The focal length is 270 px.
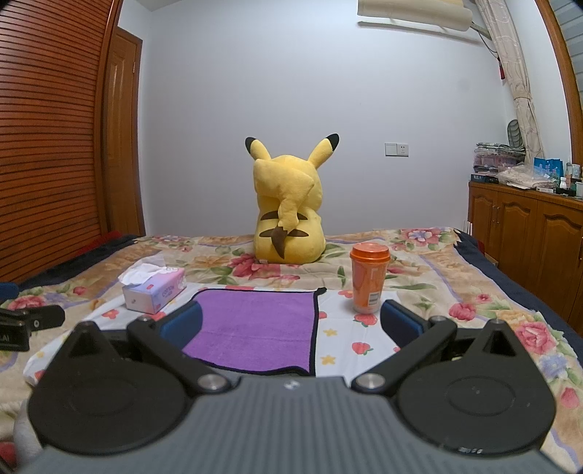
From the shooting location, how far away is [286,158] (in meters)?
0.877

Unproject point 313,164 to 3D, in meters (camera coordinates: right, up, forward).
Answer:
(0.072, 0.269, 0.940)

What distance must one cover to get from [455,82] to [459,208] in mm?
968

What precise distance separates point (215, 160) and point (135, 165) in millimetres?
698

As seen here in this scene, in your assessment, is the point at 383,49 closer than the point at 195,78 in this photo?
Yes

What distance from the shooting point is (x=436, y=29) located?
1.402 metres

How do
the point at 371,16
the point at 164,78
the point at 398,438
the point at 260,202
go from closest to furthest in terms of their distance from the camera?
the point at 398,438 → the point at 260,202 → the point at 371,16 → the point at 164,78

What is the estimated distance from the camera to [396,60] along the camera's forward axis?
153.3cm

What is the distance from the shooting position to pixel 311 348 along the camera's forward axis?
422 mm

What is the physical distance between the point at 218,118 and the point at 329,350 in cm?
182.3

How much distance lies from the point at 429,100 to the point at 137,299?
6.675 feet

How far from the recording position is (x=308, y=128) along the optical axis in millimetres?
1740

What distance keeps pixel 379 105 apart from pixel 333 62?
0.447m

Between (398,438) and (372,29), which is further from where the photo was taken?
(372,29)

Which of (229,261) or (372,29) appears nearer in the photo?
(229,261)

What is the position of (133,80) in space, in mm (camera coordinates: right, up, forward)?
(-1308, 1301, 1638)

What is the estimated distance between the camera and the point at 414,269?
78.9 cm

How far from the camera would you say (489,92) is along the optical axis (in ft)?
4.777

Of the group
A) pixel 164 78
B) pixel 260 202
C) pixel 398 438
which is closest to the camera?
pixel 398 438

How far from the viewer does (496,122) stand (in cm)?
151.0

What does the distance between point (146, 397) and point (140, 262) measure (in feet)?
2.155

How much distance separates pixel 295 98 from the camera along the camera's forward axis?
1.691m

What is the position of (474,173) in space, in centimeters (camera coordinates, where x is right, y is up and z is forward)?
(135.1, 49.2, 164.0)
